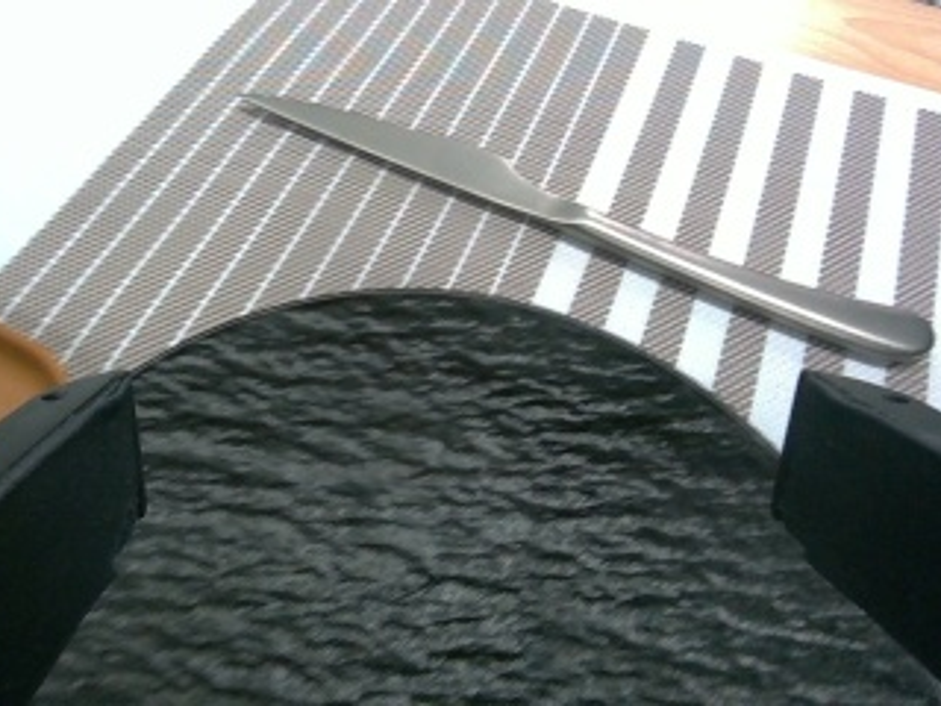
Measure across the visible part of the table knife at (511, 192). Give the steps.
True size ≈ 22.9 cm
Edge pixels: (252, 94), (928, 351)
Apparent size = sqrt((928 - 252)^2 + (351 - 94)^2) = 723 px
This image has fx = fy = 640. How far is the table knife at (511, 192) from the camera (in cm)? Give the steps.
Depth = focal length * true size / apparent size = 640 * 22.9 / 723 = 20.3 cm
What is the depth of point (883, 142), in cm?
22.8
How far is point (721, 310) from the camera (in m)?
0.193
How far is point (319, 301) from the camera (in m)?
0.165
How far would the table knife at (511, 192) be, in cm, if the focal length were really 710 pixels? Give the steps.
Depth = focal length * true size / apparent size = 710 * 22.9 / 723 = 22.5 cm
